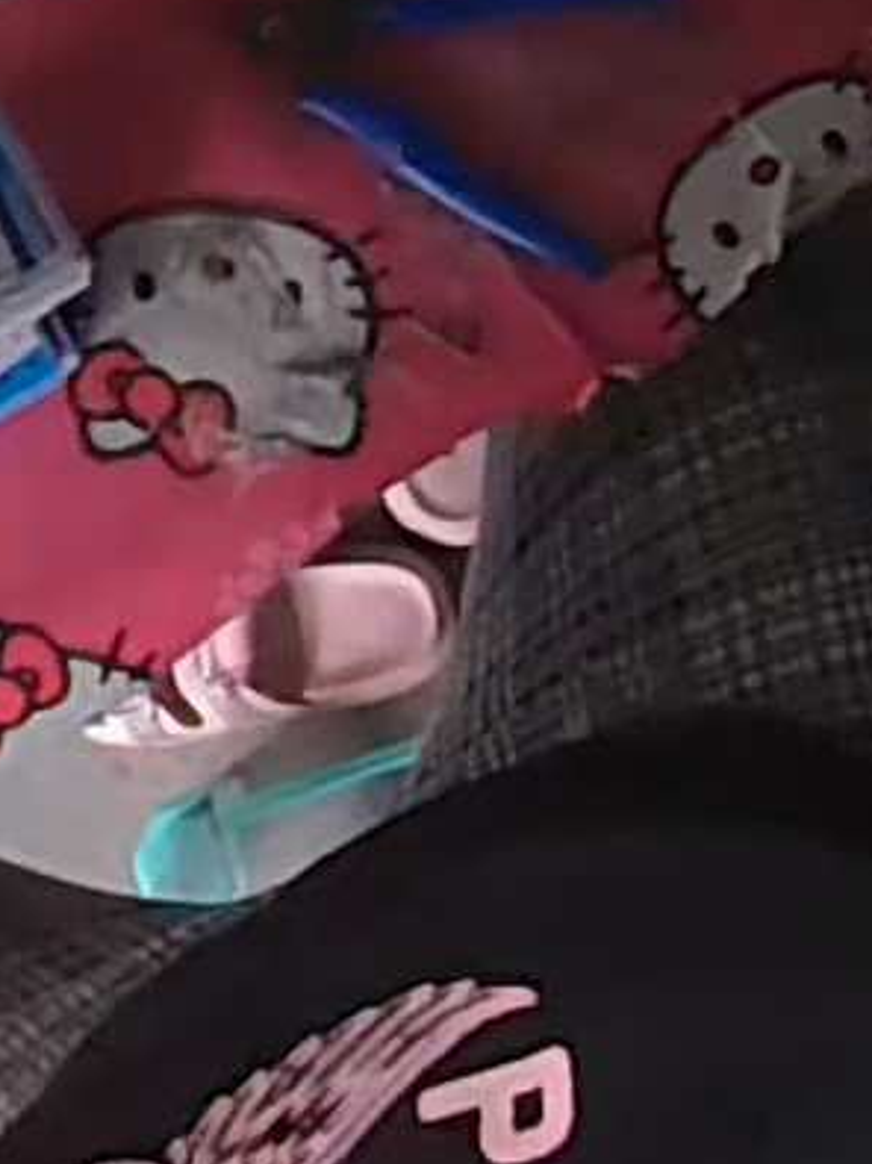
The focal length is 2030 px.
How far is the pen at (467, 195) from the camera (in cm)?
54.9
